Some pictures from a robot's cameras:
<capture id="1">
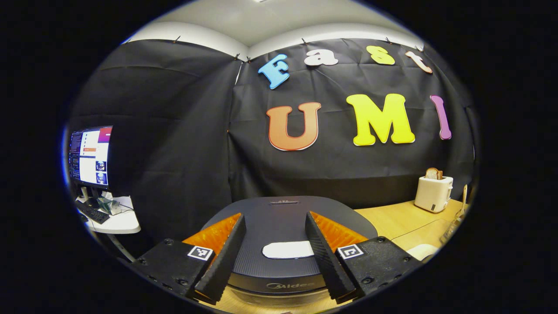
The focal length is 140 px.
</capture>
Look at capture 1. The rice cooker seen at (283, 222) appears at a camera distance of one hundred sixty-one millimetres.
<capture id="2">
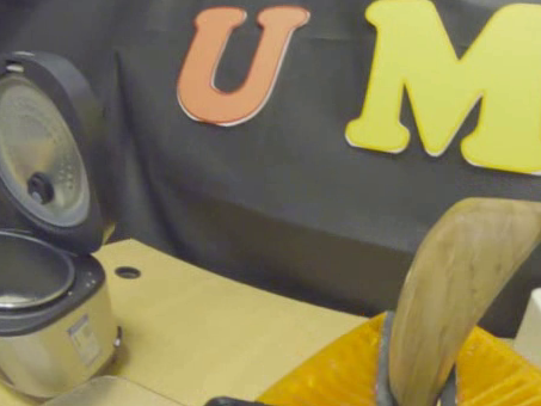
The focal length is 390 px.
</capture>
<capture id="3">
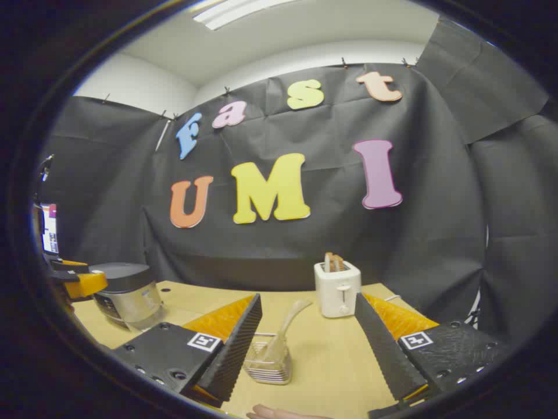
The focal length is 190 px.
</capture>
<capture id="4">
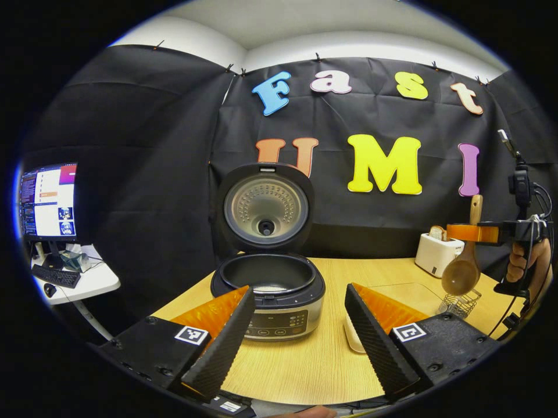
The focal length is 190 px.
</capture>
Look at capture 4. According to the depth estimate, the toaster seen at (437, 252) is four hundred sixty-two millimetres from the camera.
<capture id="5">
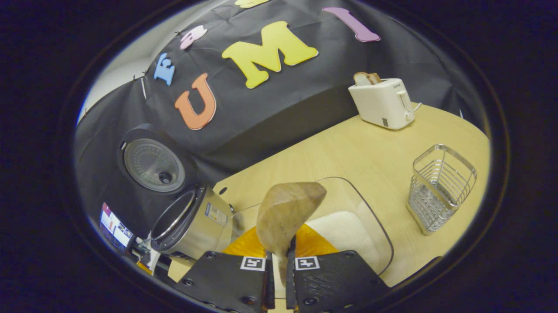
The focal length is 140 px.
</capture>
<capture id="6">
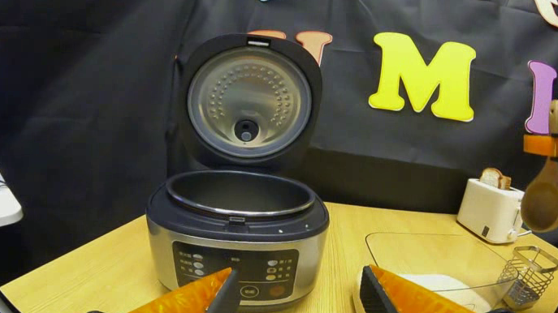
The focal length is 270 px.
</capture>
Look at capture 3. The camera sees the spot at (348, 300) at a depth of four hundred thirty-five millimetres.
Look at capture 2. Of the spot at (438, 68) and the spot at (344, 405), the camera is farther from the spot at (438, 68).
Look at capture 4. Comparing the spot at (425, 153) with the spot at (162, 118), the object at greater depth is the spot at (162, 118).
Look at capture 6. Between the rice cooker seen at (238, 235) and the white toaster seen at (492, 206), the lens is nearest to the rice cooker.
